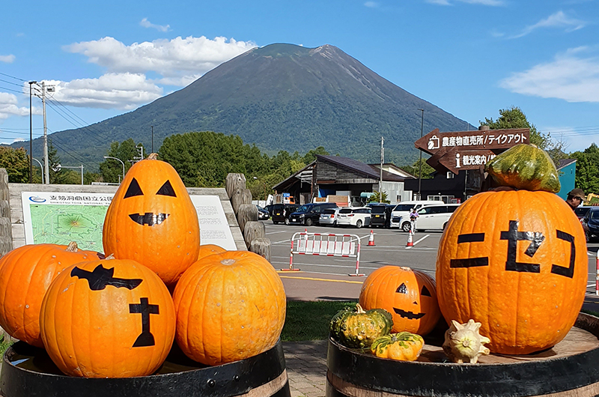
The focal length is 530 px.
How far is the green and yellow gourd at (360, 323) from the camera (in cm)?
286.3
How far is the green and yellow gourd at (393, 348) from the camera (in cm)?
260.0
